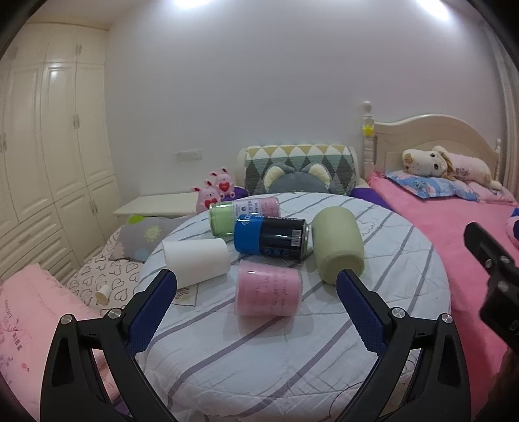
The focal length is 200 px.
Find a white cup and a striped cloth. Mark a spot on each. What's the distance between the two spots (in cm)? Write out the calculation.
White cup: at (196, 261), depth ≈ 24.5 cm
Striped cloth: at (292, 357), depth ≈ 15.6 cm
Gap across the image ≈ 13.6 cm
Depth gap = 24.5 - 15.6 = 8.9 cm
Distance = sqrt(gap across the image^2 + depth gap^2) = sqrt(13.6^2 + 8.9^2) = 16.3 cm
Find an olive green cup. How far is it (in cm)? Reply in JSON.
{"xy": [339, 248], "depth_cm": 22.7}
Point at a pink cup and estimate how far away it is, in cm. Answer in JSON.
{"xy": [268, 289], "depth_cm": 18.7}
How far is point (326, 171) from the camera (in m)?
1.027
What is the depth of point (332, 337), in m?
0.170
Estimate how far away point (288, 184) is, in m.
1.018
